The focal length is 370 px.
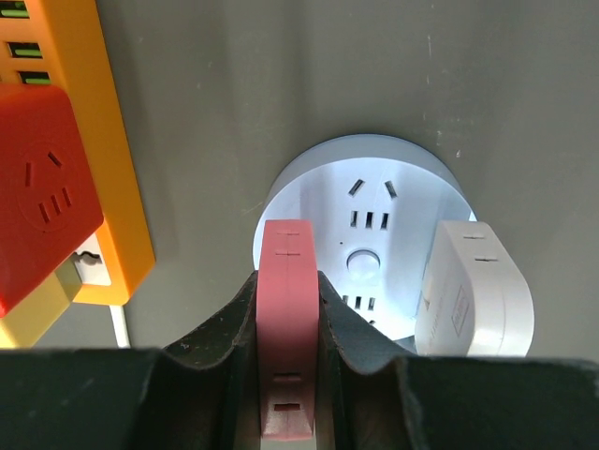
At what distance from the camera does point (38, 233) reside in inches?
4.77

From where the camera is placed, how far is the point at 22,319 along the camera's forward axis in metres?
0.147

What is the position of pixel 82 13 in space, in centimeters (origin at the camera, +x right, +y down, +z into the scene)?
(-8.2, -8.1, 13.8)

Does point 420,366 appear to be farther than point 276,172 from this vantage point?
No

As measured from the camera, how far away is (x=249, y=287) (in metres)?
0.121

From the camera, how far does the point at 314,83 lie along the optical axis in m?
0.153

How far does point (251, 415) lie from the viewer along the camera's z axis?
0.084 m

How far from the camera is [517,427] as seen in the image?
30 millimetres

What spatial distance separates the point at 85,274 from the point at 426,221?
16.2cm

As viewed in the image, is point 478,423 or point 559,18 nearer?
point 478,423

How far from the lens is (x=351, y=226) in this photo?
0.154 m

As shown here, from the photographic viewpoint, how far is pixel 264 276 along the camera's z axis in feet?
0.348

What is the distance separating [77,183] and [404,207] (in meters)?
0.128

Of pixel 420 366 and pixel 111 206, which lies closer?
pixel 420 366

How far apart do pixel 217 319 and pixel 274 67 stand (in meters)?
0.107

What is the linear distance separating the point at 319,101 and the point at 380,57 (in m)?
0.030

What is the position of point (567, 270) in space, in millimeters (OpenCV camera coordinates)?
(140, 22, 189)
